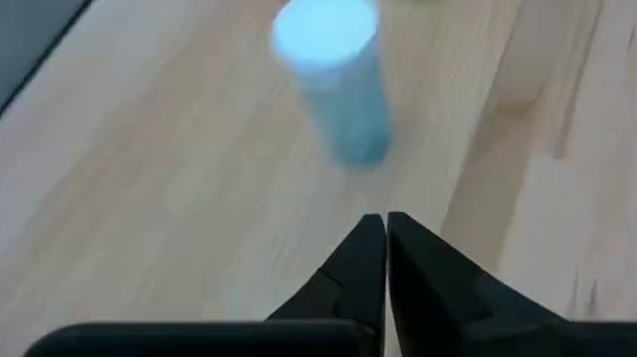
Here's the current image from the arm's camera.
Q1. farther from camera: the point at (207,67) or the blue bottle at (337,66)?
A1. point at (207,67)

Q2. Which is nearer to us in this shot, the point at (358,112) or the point at (254,107)?
A2. point at (358,112)

Q3. How far do you reckon the point at (274,109) is from the point at (207,67) in millimeters? Roughly is fine. Just the number.
A3. 39

Q4. From where the camera sits, does the point at (391,59) lie nearer than the point at (26,32)?
A4. yep

Q5. dist the blue bottle at (337,66) to the point at (254,107) in millimeters? Roughly is fine. Just the number.
A5. 80

Q6. Compare the depth of the point at (274,109) and the point at (511,259); which is closer to the camera?
A6. point at (274,109)

